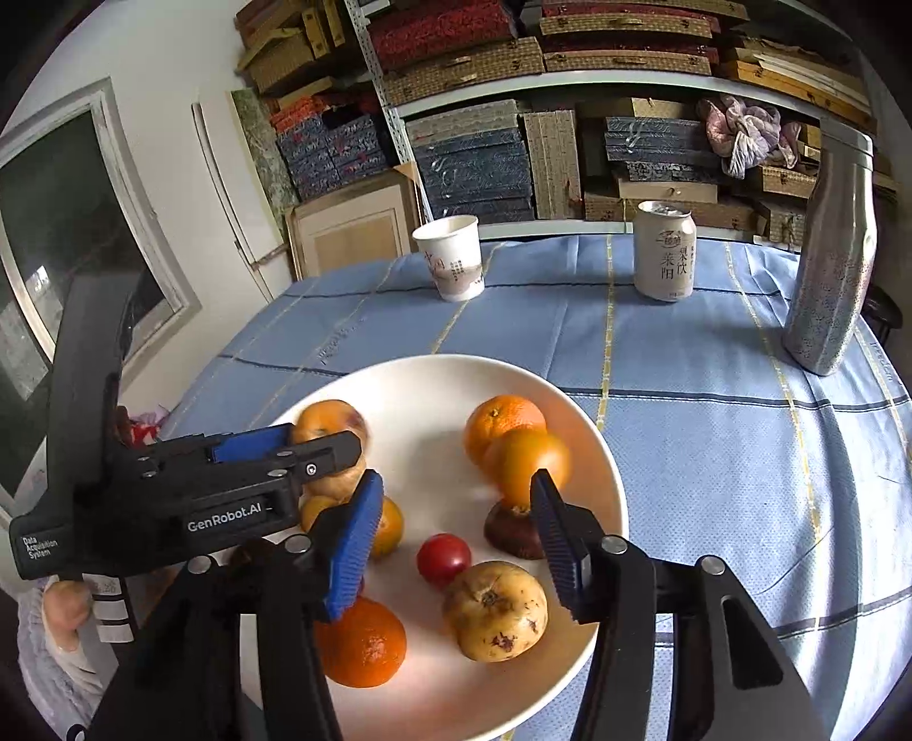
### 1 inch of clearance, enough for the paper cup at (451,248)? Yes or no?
no

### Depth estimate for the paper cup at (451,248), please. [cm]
approx. 33.8 centimeters

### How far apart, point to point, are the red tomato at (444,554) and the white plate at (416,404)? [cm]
approx. 12.8 centimeters

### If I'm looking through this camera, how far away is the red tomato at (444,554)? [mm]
approx. 148 millimeters

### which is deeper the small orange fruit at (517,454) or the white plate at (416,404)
the white plate

